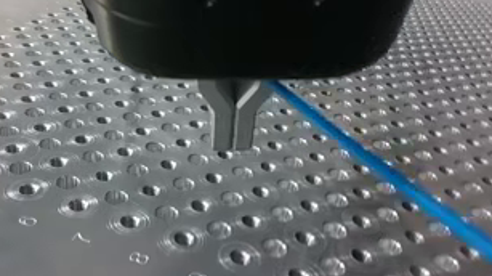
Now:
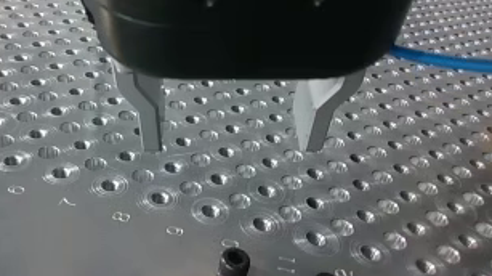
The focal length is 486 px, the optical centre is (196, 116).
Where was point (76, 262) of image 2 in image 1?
out of view
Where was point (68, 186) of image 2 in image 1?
[84, 220]
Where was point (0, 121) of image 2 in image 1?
[21, 147]
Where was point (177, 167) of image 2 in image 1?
[205, 206]
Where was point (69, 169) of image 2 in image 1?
[87, 201]
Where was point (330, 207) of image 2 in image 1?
[380, 261]
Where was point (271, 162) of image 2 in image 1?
[311, 206]
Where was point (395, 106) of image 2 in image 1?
[451, 151]
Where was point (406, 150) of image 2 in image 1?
[466, 199]
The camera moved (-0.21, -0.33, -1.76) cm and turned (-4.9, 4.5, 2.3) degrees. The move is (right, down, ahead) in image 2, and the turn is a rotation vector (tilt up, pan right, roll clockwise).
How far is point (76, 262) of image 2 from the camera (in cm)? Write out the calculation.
Same point in image 1: out of view, so can't triangulate
Estimated depth: about 15.5 cm
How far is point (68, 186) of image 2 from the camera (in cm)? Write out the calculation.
Same point in image 1: (84, 220)
Lens distortion: small
Corrected for the turn = (84, 220) rotated by (4.9, -4.5, -2.3) degrees = (48, 184)
Disparity in x = 48 - 68 = -20 px
Pixels from centre = 48 - 196 = -148 px
Depth = (focal length * move right - pixels from centre * move ahead) / disparity = (486 * (-0.21) - (-148) * (-1.76)) / (-20) = (-102.06 - 260.48) / (-20) = -362.54 / (-20) = 18.1 cm
